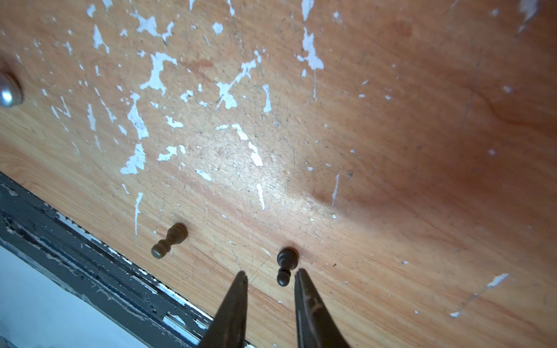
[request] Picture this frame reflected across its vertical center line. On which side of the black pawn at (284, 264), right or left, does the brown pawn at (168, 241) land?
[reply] Right
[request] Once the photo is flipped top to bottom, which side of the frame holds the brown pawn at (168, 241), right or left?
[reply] Left
